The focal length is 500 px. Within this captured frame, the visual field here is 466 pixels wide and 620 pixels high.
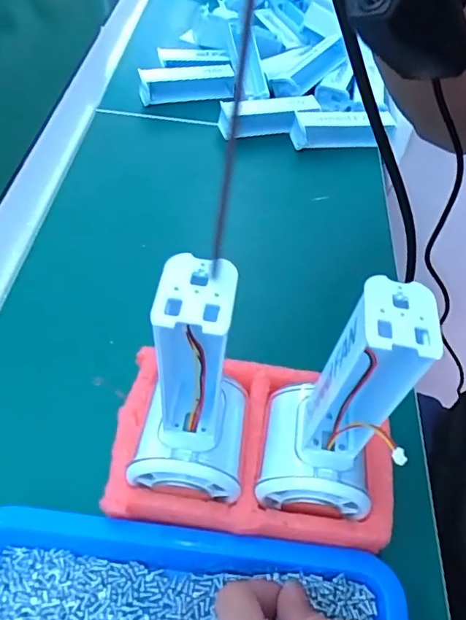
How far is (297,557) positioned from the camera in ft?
0.81

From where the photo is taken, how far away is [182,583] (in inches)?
10.00

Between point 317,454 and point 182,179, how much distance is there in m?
0.38

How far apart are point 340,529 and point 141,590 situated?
0.10 m

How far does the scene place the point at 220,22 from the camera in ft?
1.82

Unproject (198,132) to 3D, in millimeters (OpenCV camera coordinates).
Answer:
(-37, -189, 529)

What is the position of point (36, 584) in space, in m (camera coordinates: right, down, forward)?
(-0.096, 0.135, 0.244)

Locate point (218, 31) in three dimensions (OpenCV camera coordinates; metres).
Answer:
(-0.017, -0.314, 0.560)

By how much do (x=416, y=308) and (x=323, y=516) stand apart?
126mm

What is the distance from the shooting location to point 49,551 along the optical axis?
0.25 meters

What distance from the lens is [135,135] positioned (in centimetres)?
52.3

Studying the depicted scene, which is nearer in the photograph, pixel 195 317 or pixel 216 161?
pixel 195 317

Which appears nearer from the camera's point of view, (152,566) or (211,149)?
(152,566)

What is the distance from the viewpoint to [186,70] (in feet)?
1.77

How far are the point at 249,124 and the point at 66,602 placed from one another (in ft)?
1.43

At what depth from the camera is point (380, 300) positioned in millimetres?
173

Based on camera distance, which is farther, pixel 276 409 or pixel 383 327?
pixel 276 409

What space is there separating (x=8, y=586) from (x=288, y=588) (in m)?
0.14

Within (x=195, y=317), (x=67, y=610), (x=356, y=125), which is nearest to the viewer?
(x=195, y=317)

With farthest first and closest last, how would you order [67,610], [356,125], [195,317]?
[356,125]
[67,610]
[195,317]

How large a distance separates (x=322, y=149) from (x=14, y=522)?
43.4 centimetres

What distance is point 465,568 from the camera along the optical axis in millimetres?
339

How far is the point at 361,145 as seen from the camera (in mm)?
517
